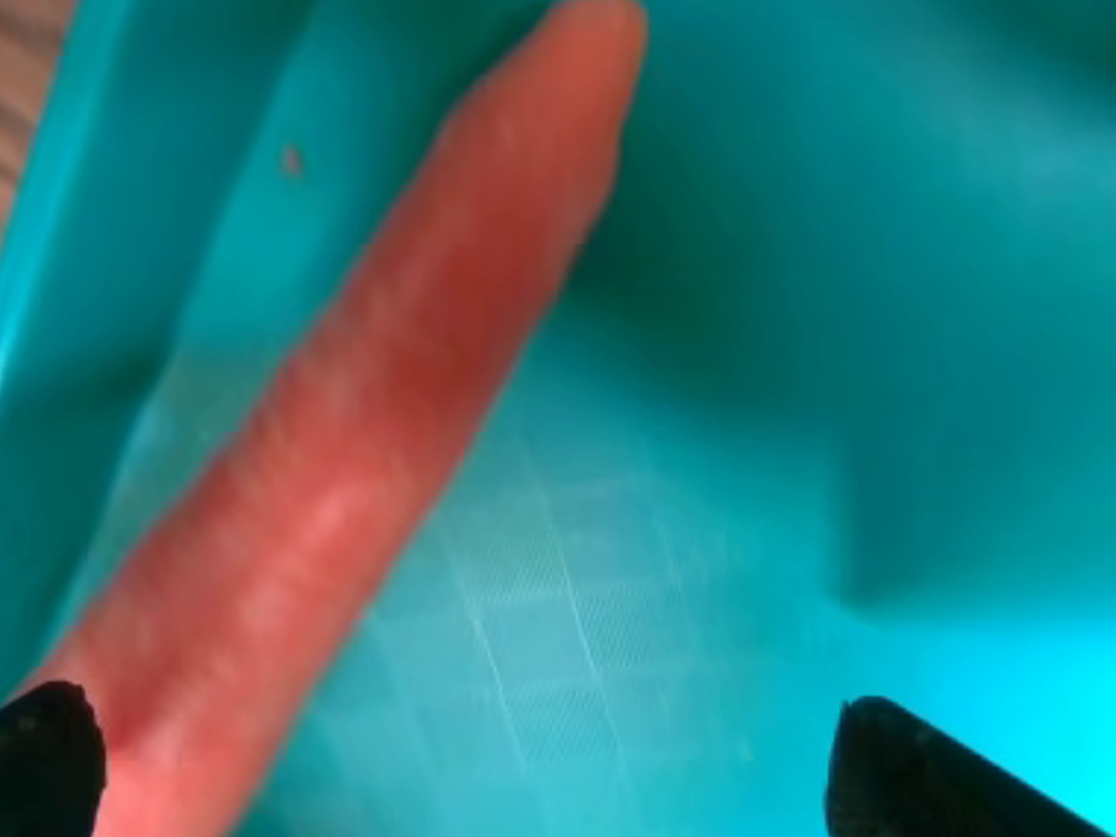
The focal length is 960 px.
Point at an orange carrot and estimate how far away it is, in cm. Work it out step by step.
Location: (201, 650)
Opposite edges: (265, 400), (426, 508)
Size in the image = sqrt((426 - 265)^2 + (508 - 400)^2) = 194 px
Physical size ≈ 2.2 cm
Distance = focal length * physical size / size in the image = 960 * 2.2 / 194 = 10.9 cm
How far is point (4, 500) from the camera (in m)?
0.11
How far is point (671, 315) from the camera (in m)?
0.10
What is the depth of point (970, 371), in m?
0.10
